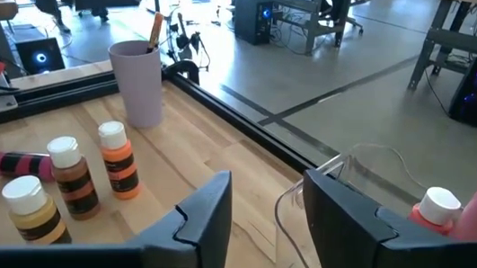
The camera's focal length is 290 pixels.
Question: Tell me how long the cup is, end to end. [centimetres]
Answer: 14.5 cm

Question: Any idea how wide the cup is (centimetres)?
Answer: 6.8 cm

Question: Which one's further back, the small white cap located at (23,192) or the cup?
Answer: The cup

